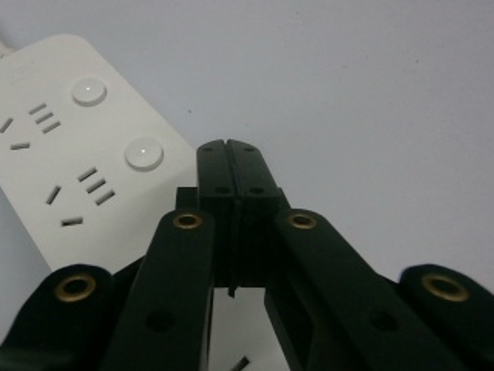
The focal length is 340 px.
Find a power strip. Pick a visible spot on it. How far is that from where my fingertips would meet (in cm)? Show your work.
Where the fingertips would meet: at (215, 171), depth ~ 10.8 cm
Power strip: at (90, 159), depth ~ 13.1 cm
Ahead = object depth - fingertip depth = 13.1 - 10.8 = 2.3 cm
Right of the fingertips ~ -4.8 cm
Down from the fingertips ~ -0.5 cm
Straight-line distance = sqrt(ahead**2 + right**2 + down**2) = sqrt(2.3**2 + (-4.8)**2 + (-0.5)**2) = 5.3 cm
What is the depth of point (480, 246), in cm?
14.6
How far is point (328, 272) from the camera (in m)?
0.06
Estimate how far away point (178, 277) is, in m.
0.06
